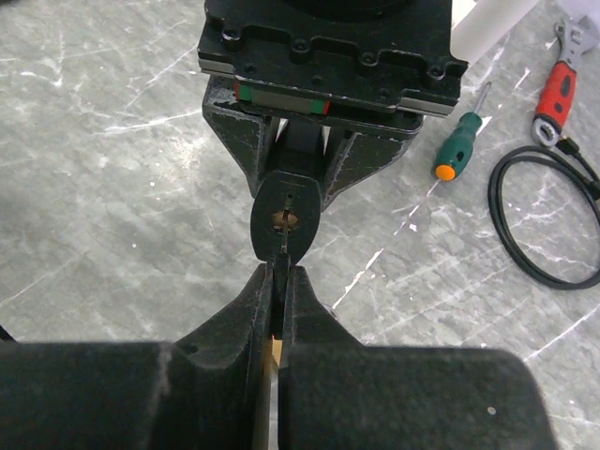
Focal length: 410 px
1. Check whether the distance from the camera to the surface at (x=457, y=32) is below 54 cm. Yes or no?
yes
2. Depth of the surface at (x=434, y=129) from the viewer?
38.8 cm
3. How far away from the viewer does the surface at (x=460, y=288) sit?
34.1 cm
